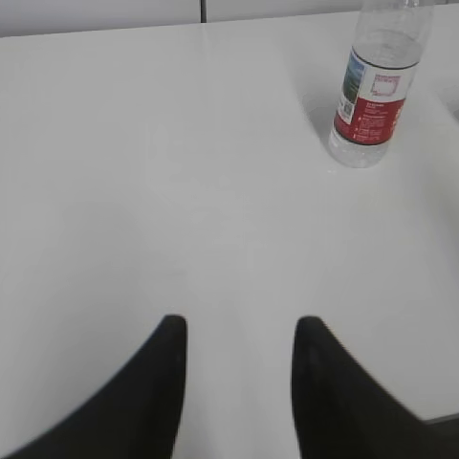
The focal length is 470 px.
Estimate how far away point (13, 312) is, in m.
0.376
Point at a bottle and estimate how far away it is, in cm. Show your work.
Pixel: (393, 28)
Endpoints: (346, 72), (408, 87)
Span in the image = √((408 − 346)² + (87 − 72)²) = 64 px
Real span ≈ 5.6 cm
Depth = focal length × real span ÷ span in the image = 470 × 5.6 ÷ 64 = 41.1 cm
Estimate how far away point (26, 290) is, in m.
0.390
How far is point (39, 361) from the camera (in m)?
0.350
